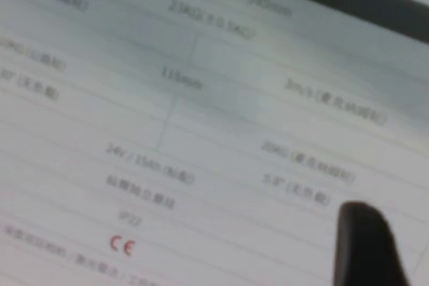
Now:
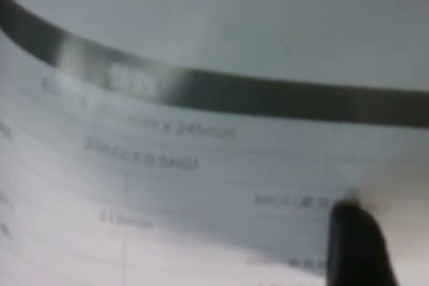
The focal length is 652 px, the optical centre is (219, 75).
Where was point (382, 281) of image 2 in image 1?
on the gripper
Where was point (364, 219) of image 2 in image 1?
on the gripper
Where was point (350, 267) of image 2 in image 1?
on the gripper
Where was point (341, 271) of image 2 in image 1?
on the gripper
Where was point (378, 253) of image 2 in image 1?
on the gripper
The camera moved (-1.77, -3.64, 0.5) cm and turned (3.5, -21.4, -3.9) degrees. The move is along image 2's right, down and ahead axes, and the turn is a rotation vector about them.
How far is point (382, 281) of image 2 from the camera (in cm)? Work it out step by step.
Same point in image 1: it moves with the camera, so can't triangulate
Depth by eye ≈ 8.9 cm
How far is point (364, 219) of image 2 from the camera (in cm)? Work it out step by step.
Same point in image 1: it moves with the camera, so can't triangulate
Depth by eye ≈ 10.7 cm
